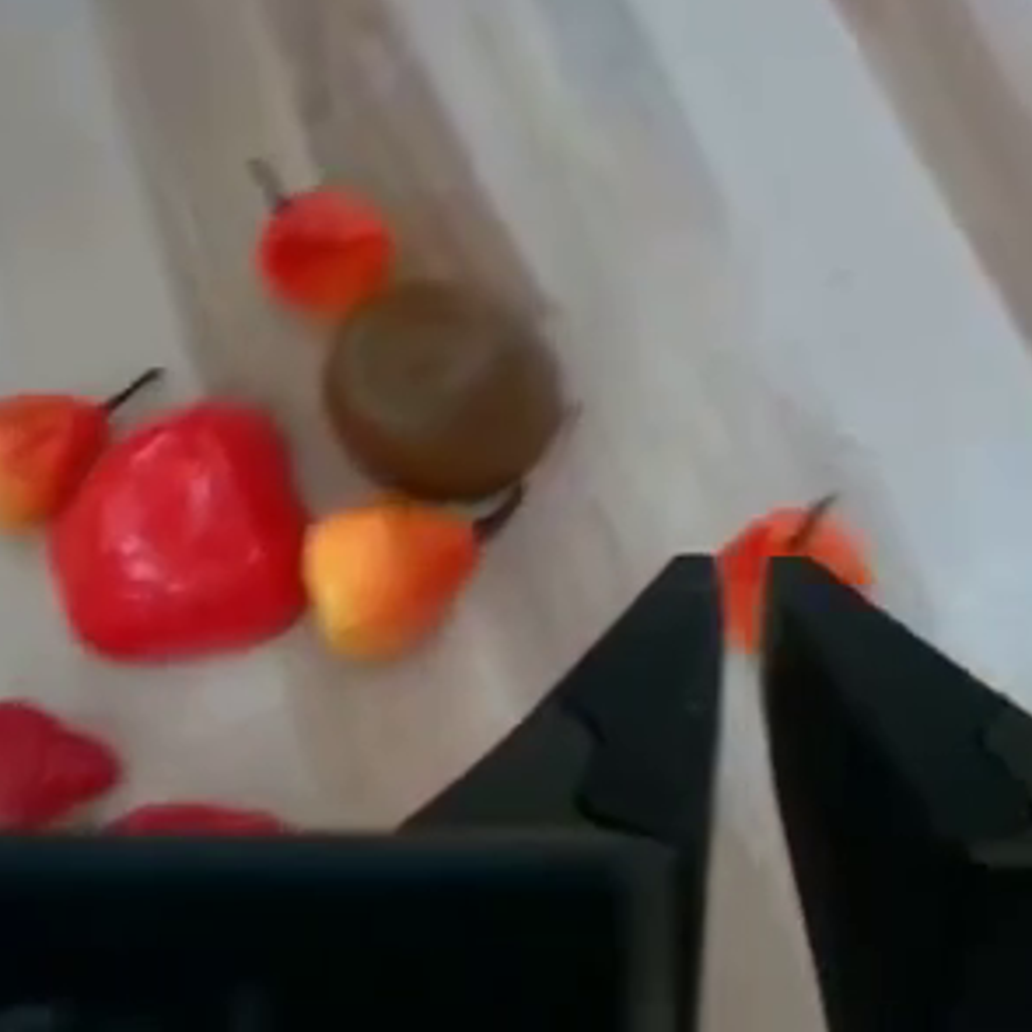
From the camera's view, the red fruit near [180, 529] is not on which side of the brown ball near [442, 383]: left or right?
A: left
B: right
B
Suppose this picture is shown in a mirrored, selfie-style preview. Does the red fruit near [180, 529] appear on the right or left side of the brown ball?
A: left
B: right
B
